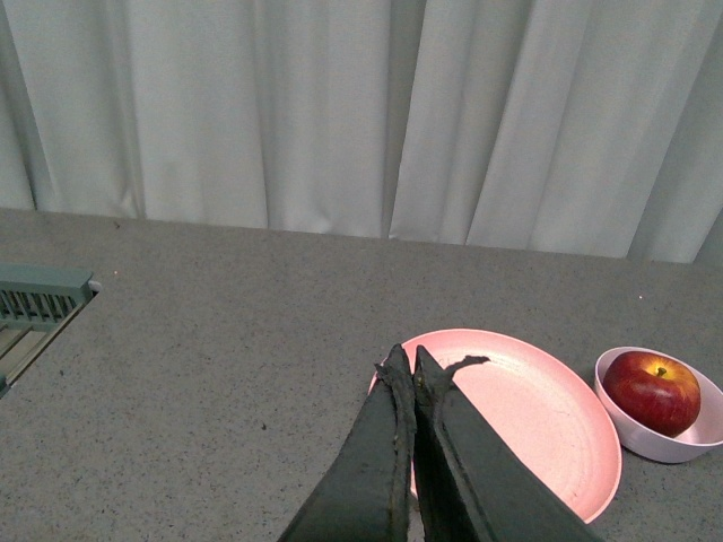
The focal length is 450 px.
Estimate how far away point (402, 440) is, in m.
0.070
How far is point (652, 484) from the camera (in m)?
0.399
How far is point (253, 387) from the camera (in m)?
0.465
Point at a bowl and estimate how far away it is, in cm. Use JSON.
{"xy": [702, 437], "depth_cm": 42.4}
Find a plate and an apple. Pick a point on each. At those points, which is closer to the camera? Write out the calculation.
Plate: pixel (538, 405), depth ≈ 45.6 cm
Apple: pixel (653, 388), depth ≈ 40.2 cm
Comparison: 40.2 < 45.6
Closer: apple
